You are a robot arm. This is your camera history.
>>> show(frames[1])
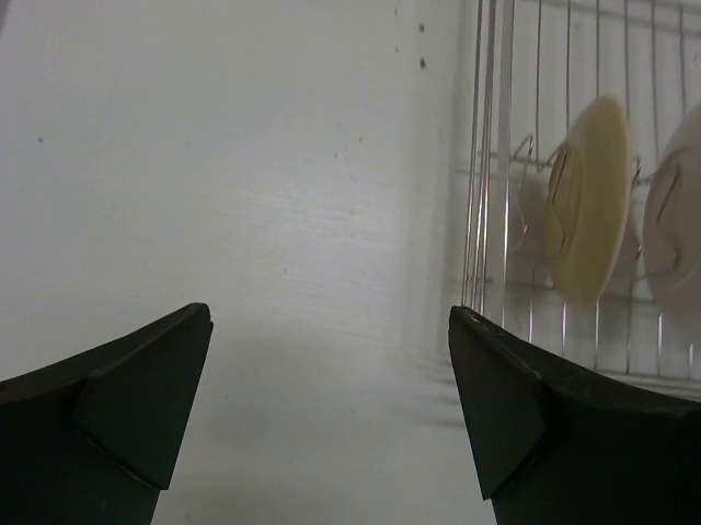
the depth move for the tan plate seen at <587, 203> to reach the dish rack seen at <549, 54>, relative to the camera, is farther
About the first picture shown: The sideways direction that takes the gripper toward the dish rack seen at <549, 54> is right.
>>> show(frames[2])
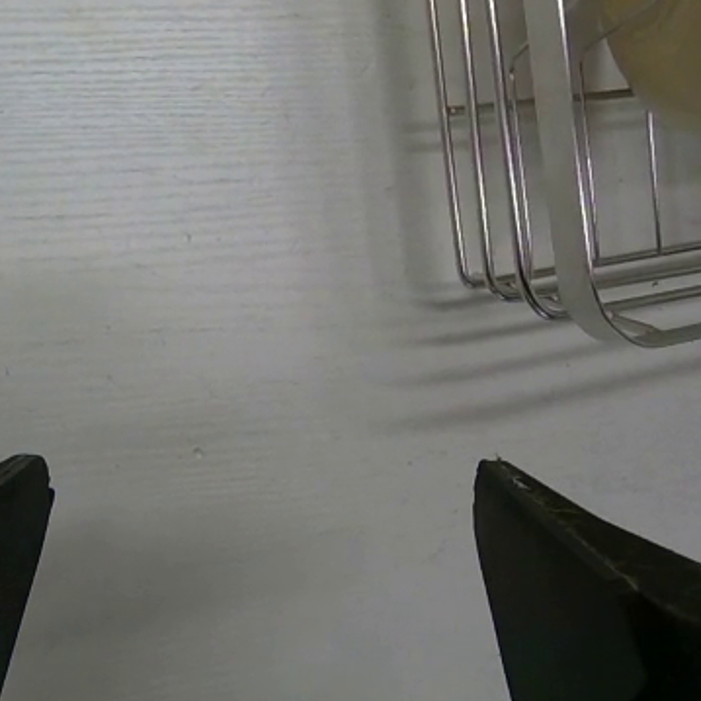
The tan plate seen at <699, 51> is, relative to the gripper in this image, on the right.
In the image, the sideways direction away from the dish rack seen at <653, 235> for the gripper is left.
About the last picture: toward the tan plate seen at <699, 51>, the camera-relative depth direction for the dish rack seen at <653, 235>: closer
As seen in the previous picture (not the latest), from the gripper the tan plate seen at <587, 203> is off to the right.
